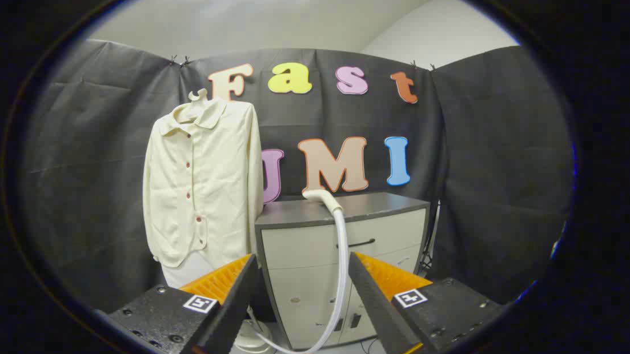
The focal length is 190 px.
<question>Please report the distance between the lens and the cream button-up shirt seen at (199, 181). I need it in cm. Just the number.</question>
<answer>46.0</answer>
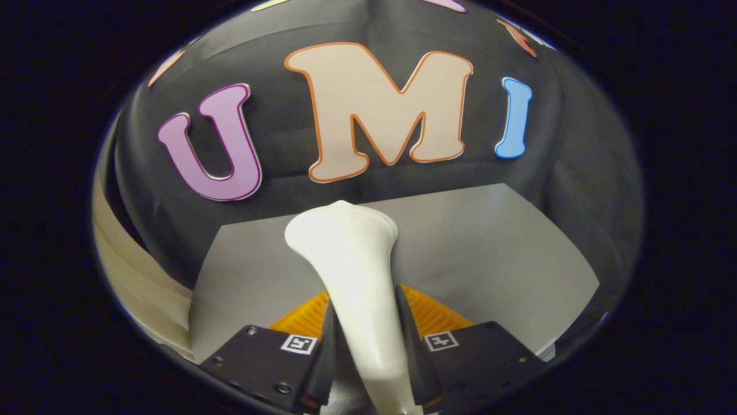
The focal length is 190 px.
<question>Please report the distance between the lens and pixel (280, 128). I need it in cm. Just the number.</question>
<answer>27.4</answer>
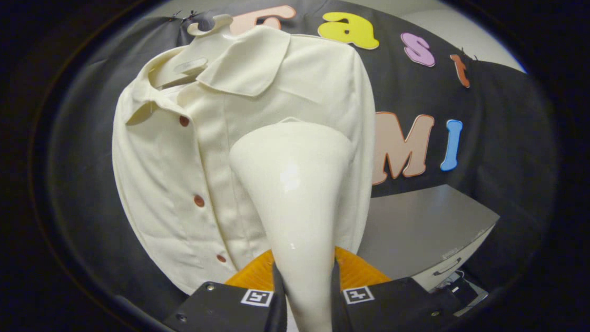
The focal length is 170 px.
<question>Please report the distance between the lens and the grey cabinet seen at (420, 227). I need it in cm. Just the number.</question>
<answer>31.4</answer>
